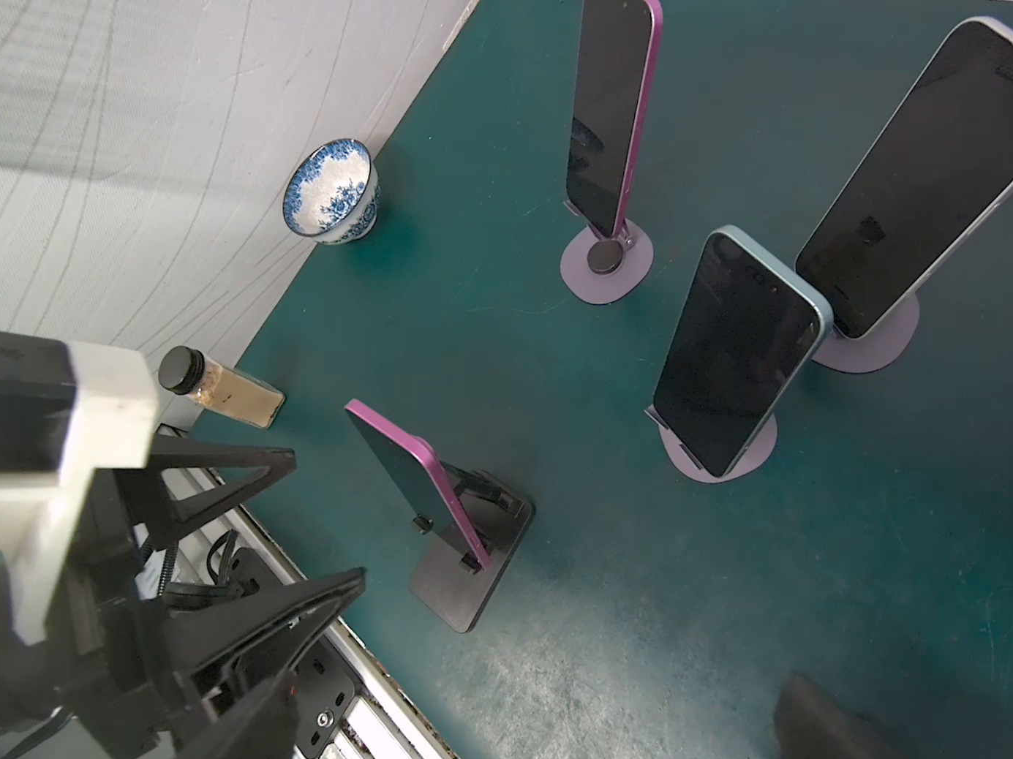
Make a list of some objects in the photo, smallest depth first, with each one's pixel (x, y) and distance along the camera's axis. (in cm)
1. light blue smartphone: [747, 325], 24.7 cm
2. pink smartphone: [620, 39], 30.1 cm
3. phone stand: [889, 338], 36.3 cm
4. phone stand: [764, 442], 37.1 cm
5. phone stand: [447, 578], 42.1 cm
6. phone stand: [592, 287], 46.3 cm
7. blue and white bowl: [332, 197], 60.0 cm

